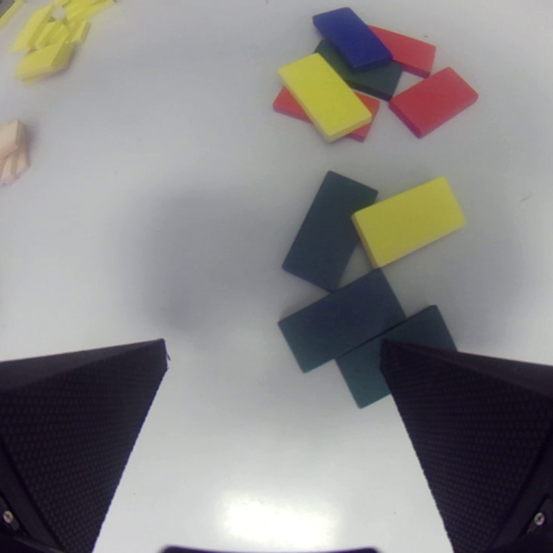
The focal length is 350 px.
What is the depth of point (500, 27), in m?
0.144
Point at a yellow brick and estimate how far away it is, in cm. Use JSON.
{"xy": [408, 220], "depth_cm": 12.2}
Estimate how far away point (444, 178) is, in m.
0.124
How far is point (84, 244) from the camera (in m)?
0.146
